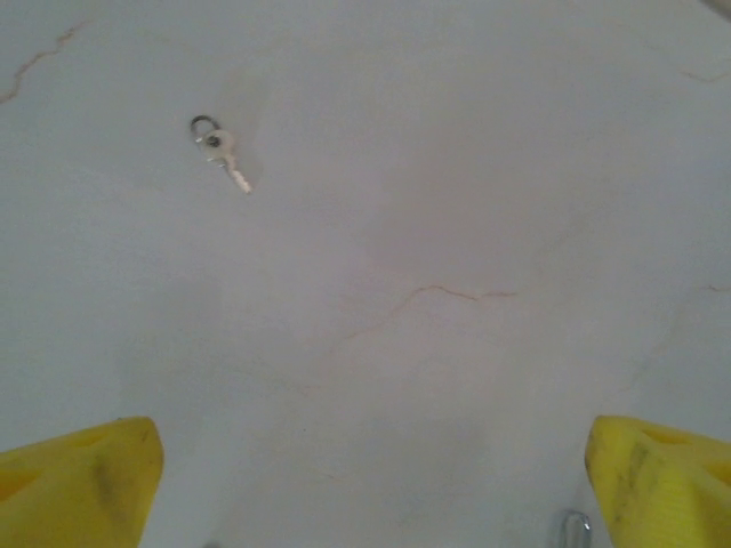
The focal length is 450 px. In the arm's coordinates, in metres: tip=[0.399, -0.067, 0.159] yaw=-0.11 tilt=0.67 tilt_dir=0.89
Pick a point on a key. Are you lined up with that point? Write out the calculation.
Key: at (225, 154)
Spot straight below the gripper: (260, 371)
Error right in the picture ~ -0.020 m
Error up in the picture ~ 0.106 m
Picture right, in the arm's axes = (cos(yaw), sin(yaw)) = (cos(-0.11), sin(-0.11)) = (0.994, -0.110)
Picture up, in the arm's axes = (-sin(yaw), cos(yaw)) = (0.110, 0.994)
Move = error right * picture right + error up * picture up = -0.020 * (0.994, -0.110) + 0.106 * (0.110, 0.994) = (-0.008, 0.108) m
New position = tip + move = (0.399, -0.067) + (-0.008, 0.108) = (0.391, 0.041) m
Length of the move = sqrt((-0.008)**2 + 0.108**2) = 0.108 m
Lined up (within 0.02 m)? 0.108 >= 0.02, so no
